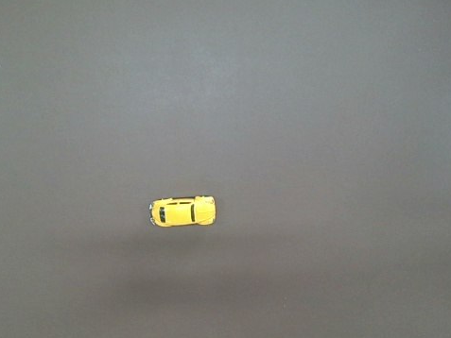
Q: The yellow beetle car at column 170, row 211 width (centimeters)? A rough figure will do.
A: Maybe 5 centimeters.
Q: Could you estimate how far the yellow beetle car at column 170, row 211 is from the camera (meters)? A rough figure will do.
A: Depth: 0.60 meters.
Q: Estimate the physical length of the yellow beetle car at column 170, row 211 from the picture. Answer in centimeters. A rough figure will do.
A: My estimate is 11 centimeters.
